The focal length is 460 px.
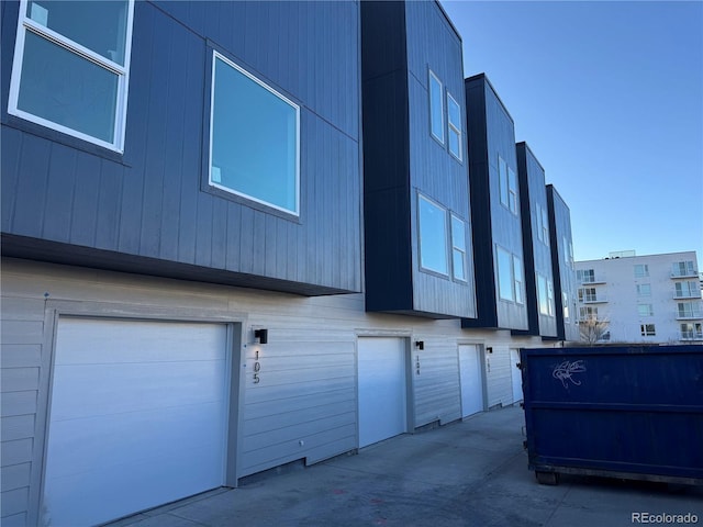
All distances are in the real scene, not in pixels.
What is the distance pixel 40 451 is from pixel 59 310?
3.82ft

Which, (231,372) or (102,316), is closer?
(102,316)

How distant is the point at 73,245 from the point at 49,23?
63.6 inches

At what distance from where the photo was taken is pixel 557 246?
76.0 ft

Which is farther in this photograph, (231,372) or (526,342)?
(526,342)

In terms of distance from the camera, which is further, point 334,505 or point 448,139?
point 448,139

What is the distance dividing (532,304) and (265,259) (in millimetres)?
14848

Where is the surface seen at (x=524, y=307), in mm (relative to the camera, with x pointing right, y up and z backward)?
(5761, -1481, -15266)

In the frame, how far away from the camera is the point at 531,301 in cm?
1767

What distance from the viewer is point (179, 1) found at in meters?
4.42

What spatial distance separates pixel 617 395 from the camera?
5.65 meters

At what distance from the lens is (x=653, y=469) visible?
536 cm

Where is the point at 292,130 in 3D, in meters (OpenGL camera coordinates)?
(-0.76, 1.73, -5.94)

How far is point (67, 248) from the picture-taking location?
3.45 m

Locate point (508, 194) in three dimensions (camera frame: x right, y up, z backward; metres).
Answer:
(5.21, 2.29, -15.27)

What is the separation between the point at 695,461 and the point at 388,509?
11.6 ft

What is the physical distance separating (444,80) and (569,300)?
17.6 m

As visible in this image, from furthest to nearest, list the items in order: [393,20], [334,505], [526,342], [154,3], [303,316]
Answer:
[526,342]
[393,20]
[303,316]
[334,505]
[154,3]

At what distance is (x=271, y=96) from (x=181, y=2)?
1406 mm

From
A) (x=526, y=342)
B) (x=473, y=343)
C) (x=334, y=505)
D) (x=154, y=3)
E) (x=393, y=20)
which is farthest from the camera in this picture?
(x=526, y=342)

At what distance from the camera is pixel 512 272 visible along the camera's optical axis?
14438 mm

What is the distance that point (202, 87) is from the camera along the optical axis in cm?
454

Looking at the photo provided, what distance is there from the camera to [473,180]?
536 inches
